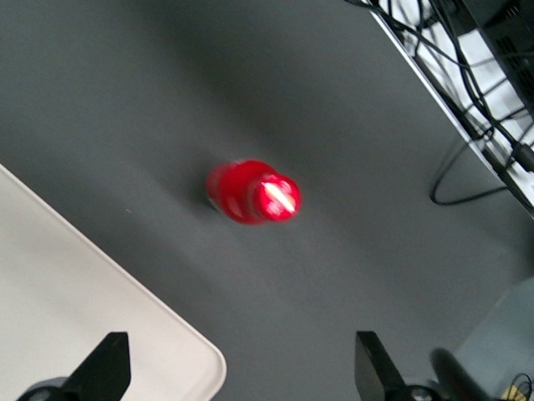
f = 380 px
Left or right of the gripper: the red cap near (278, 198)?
Right, that's it.
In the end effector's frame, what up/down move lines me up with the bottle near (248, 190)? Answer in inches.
The up/down move of the end effector in its own frame that lines it up with the bottle near (248, 190) is 2.0 inches up.
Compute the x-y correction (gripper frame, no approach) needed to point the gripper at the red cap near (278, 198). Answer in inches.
Go 0.7 inches to the right and 1.9 inches up.
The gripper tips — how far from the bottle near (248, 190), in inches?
My estimate: 4.4 inches.
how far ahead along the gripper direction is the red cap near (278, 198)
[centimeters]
About 7.4 centimeters.
